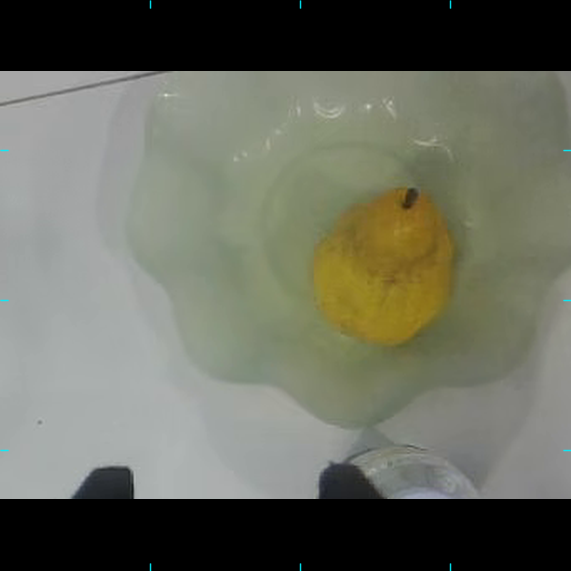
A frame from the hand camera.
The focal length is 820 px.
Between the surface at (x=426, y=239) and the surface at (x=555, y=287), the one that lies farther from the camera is the surface at (x=555, y=287).
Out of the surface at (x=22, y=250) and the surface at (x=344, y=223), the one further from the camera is the surface at (x=22, y=250).
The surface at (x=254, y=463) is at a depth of 0.43 meters.
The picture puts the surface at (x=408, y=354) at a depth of 0.41 meters.
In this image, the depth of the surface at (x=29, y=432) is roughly 0.44 meters.
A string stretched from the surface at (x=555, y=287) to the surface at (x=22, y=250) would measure 0.29 meters.
